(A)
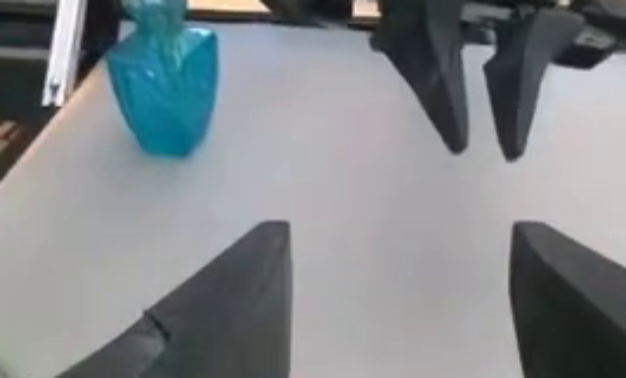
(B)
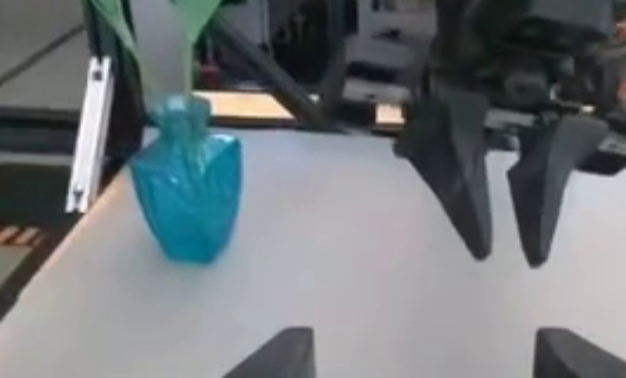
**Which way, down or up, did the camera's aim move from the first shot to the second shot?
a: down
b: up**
b

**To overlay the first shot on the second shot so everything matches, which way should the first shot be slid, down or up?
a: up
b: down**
b

